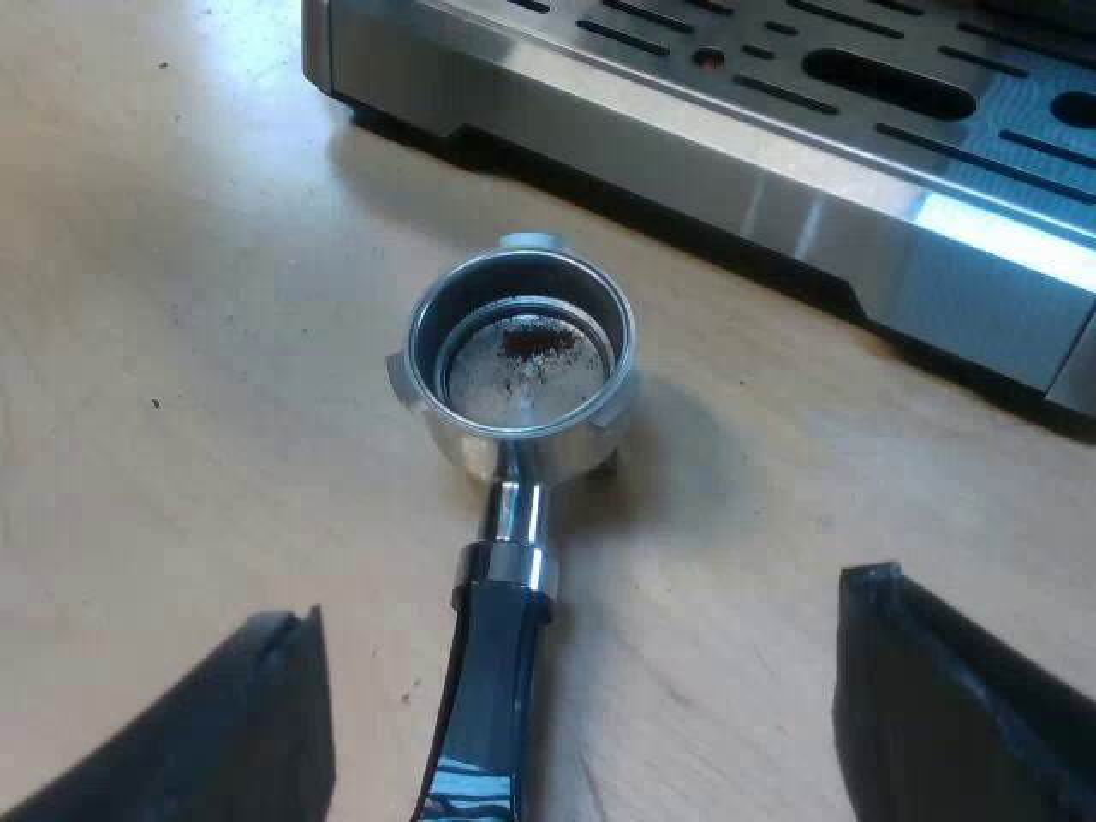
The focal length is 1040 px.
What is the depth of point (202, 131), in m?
0.428
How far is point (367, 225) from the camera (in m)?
0.389
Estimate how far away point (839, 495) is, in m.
0.308
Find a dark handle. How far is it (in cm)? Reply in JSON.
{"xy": [473, 780], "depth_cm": 23.4}
